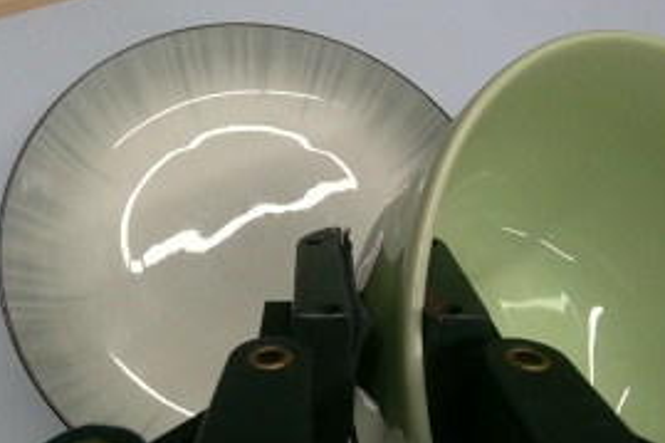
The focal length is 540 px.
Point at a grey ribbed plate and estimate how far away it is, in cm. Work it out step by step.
Position in the image: (238, 137)
Edge pixels: (24, 360), (340, 43)
Apparent span = sqrt((340 - 24)^2 + (360 - 43)^2) = 448 px
True span ≈ 16.9 cm
Depth = focal length * true span / apparent span = 540 * 16.9 / 448 = 20.4 cm
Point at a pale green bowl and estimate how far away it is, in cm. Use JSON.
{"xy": [621, 194], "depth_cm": 12.7}
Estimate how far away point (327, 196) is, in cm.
22.6
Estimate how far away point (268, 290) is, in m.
0.21
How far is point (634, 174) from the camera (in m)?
0.12
